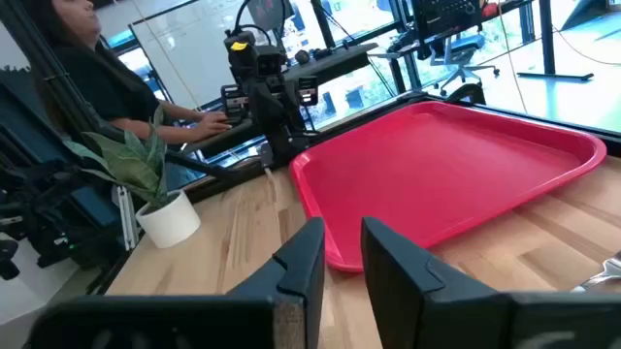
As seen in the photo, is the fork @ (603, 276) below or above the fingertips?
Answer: Below
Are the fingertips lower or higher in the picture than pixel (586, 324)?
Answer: Higher
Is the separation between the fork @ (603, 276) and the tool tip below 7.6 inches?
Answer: No
